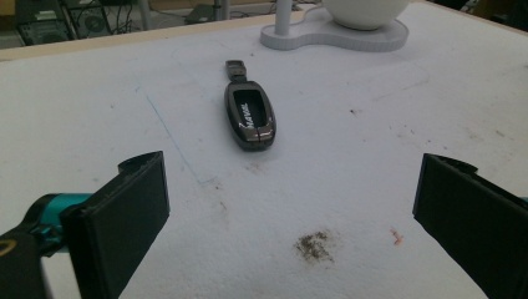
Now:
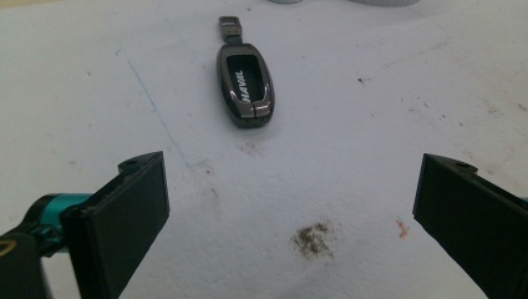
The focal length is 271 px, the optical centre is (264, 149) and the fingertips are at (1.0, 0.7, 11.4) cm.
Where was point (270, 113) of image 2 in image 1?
[272, 138]
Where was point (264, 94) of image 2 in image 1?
[267, 122]
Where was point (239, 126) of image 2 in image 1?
[245, 149]
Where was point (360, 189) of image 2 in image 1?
[356, 203]
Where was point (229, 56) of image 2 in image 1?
[236, 91]
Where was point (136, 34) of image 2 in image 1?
[153, 75]
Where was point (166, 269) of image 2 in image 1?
[179, 272]
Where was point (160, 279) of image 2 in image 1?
[173, 280]
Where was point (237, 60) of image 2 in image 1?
[242, 94]
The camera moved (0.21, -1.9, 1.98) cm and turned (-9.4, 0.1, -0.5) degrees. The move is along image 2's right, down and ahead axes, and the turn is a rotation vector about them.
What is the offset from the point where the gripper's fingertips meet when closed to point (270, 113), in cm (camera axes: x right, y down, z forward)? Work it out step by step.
Match in image 1: (272, 138)
Lens distortion: small
Without the rotation = (272, 138) rotated by (9.4, -0.1, 0.5) degrees = (272, 93)
Disparity in y = 93 − 113 = -20 px
Pixels from centre = 93 − 149 = -56 px
Depth = (focal length × move down − pixels from centre × move ahead) / disparity = (271 × (-1.9) − (-56) × 1.98) / (-20) = (-514.9 − (-110.88)) / (-20) = -404.02 / (-20) = 20.2 cm
Right of the camera = (x − centre x) × depth / focal length = (270 − 264) × 20.2 / 271 = 0.4 cm
Down from the camera = (y − centre y) × depth / focal length = (113 − 149) × 20.2 / 271 = -2.7 cm
Offset = (right, down, depth) − fingertips = (0.4, -2.7, 20.2) − (1.0, 0.7, 11.4) = (-0.6, -3.4, 8.8) cm
Between the fingers? no
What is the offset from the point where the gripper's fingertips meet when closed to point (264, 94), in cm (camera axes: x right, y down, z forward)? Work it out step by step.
Match in image 1: (267, 122)
Lens distortion: small
Without the rotation = (267, 122) rotated by (9.4, -0.1, 0.5) degrees = (267, 76)
Disparity in y = 76 − 94 = -18 px
Pixels from centre = 76 − 149 = -73 px
Depth = (focal length × move down − pixels from centre × move ahead) / disparity = (271 × (-1.9) − (-73) × 1.98) / (-18) = (-514.9 − (-144.54)) / (-18) = -370.36 / (-18) = 20.6 cm
Right of the camera = (x − centre x) × depth / focal length = (264 − 264) × 20.6 / 271 = 0.0 cm
Down from the camera = (y − centre y) × depth / focal length = (94 − 149) × 20.6 / 271 = -4.2 cm
Offset = (right, down, depth) − fingertips = (0.0, -4.2, 20.6) − (1.0, 0.7, 11.4) = (-1.0, -4.9, 9.2) cm
Between the fingers? no
